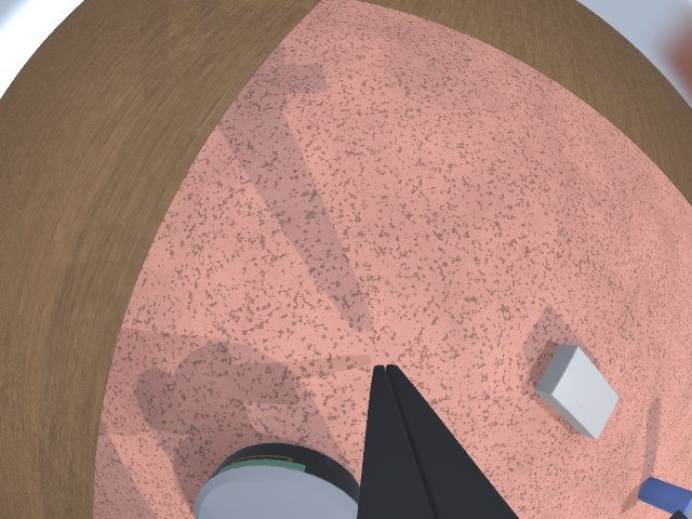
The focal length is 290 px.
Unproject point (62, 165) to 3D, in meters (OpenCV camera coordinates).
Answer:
(-1.594, -0.525, 1.032)

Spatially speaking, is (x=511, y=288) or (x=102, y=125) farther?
(x=102, y=125)

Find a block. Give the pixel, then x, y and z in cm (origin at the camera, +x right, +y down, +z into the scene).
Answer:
[577, 390], at (13.6, 7.7, 12.2)

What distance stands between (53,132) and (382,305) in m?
2.283

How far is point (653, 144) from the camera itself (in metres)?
1.288

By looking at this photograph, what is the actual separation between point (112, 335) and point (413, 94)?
50.79 inches

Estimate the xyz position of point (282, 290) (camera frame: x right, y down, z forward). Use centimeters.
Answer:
(-3.2, 1.6, 14.5)

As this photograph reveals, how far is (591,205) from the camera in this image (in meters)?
0.165

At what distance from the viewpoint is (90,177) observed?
1.022m

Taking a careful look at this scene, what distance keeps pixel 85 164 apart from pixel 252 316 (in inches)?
65.26

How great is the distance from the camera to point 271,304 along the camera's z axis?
0.470ft

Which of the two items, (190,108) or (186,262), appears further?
(190,108)

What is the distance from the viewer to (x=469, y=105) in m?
0.175

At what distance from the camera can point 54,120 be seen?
109.8 centimetres

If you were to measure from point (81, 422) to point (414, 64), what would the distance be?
5.430ft

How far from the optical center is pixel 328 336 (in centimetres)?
14.1

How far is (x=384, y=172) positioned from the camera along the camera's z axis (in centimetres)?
16.0
